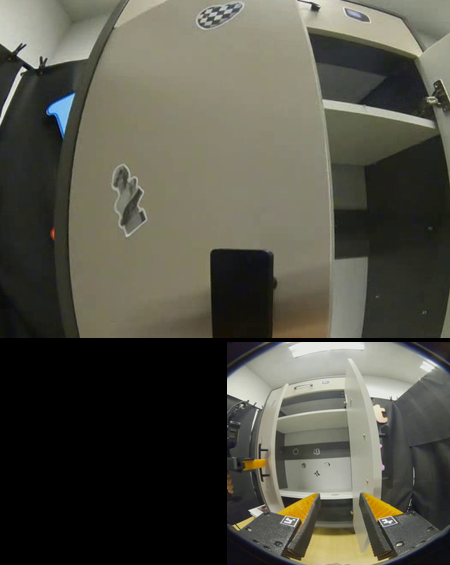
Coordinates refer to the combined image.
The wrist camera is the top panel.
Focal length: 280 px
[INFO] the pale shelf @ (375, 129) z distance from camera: 33 centimetres.
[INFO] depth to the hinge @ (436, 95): 30 centimetres.
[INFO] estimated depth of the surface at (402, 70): 38 centimetres.
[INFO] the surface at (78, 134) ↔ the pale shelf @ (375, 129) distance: 36 centimetres.
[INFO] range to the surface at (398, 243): 40 centimetres.
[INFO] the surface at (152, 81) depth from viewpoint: 25 centimetres.
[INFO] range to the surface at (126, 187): 22 centimetres.
